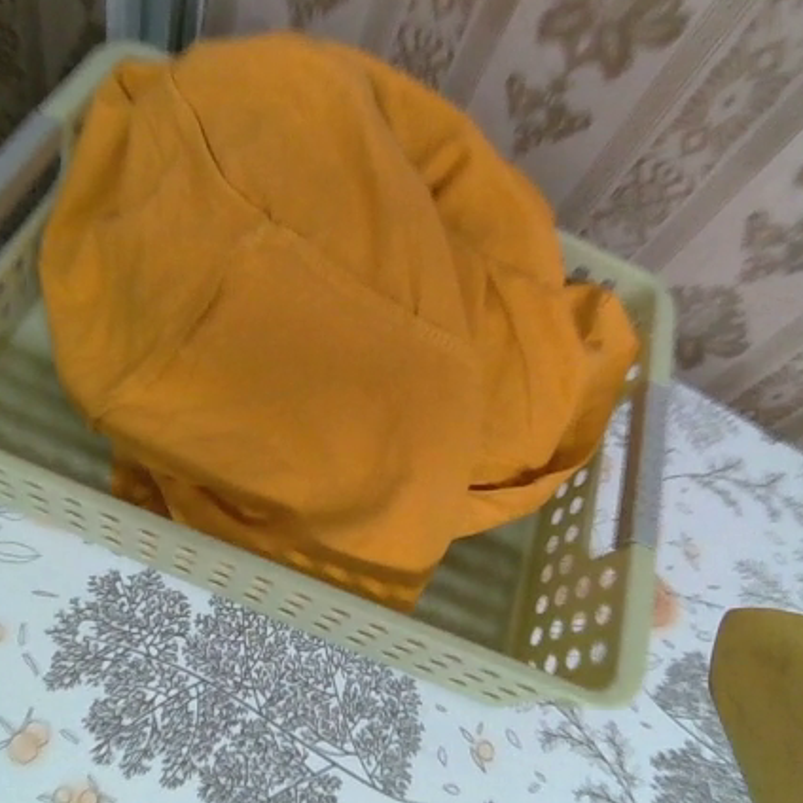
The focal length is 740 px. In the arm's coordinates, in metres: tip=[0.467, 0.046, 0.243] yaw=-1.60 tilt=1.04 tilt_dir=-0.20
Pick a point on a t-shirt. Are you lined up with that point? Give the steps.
T-shirt: pixel (305, 302)
Going straight down, the gripper lands at: (178, 777)
Error right in the picture ≈ 0.023 m
Error up in the picture ≈ 0.153 m
Picture right, in the arm's axes = (cos(yaw), sin(yaw)) = (cos(-1.60), sin(-1.60)) = (-0.029, -1.000)
Picture up, in the arm's axes = (-sin(yaw), cos(yaw)) = (1.000, -0.029)
Move = error right * picture right + error up * picture up = 0.023 * (-0.029, -1.000) + 0.153 * (1.000, -0.029) = (0.152, -0.027) m
New position = tip + move = (0.467, 0.046) + (0.152, -0.027) = (0.619, 0.019) m
Length of the move = sqrt(0.152^2 + (-0.027)^2) = 0.154 m
Lined up (within 0.02 m)? 0.154 >= 0.02, so no
